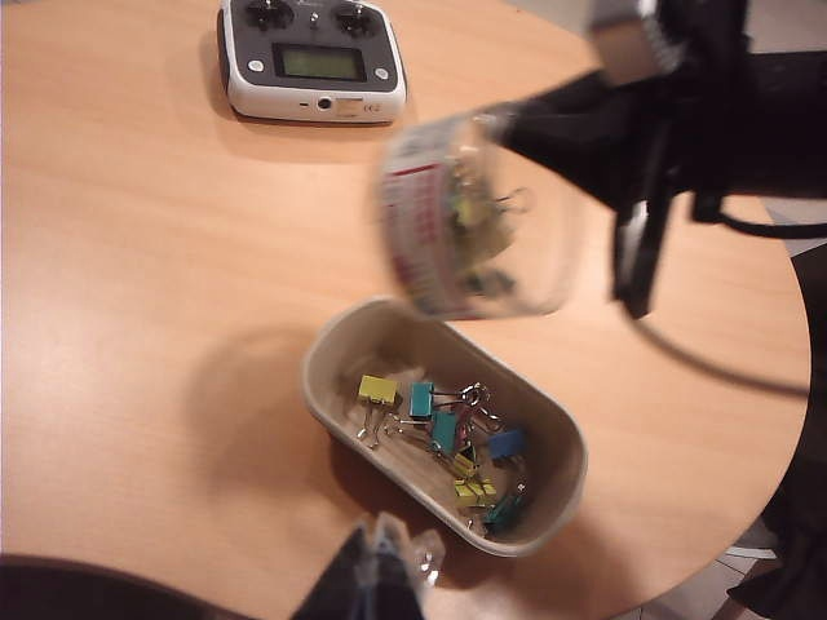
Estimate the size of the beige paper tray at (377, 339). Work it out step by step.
Real span ~ 18.8 cm
Edges: (327, 325), (570, 518)
Apparent span = sqrt((570 - 327)**2 + (518 - 325)**2) = 310 px
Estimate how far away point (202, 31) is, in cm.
61.7
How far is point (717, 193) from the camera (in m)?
0.239
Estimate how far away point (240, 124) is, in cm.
54.9
